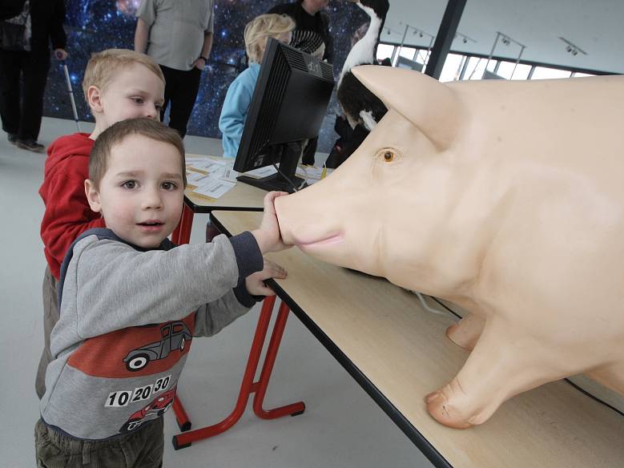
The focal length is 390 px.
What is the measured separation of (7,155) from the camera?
9.03ft

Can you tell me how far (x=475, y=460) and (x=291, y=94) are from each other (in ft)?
3.48

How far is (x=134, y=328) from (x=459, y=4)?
289cm

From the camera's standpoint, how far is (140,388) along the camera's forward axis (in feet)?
2.41

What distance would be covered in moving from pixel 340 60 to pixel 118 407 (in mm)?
5336

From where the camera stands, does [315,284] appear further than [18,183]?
No

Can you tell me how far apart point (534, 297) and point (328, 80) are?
1.16 metres

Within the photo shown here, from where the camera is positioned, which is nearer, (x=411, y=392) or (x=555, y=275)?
(x=555, y=275)

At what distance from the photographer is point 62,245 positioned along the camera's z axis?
32.9 inches

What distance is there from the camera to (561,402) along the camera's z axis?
2.43ft

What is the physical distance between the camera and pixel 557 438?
0.64 meters

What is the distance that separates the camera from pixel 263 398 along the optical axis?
139 cm

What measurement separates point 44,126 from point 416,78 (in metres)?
4.11

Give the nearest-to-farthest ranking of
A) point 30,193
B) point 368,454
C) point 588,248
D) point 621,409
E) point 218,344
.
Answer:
point 588,248 → point 621,409 → point 368,454 → point 218,344 → point 30,193

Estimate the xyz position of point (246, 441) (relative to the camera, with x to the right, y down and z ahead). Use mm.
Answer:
(-215, 680, 1297)

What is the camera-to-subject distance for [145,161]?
69cm

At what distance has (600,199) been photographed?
0.51 m

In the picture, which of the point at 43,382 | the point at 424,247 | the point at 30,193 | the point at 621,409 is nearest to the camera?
the point at 424,247

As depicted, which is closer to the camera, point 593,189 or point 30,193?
point 593,189

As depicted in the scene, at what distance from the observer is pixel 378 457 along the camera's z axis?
136cm

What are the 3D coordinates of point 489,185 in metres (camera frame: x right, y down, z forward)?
(0.26, -0.07, 0.56)

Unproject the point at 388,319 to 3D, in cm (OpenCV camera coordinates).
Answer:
(16, 18, 84)

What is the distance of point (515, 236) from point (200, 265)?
452 mm
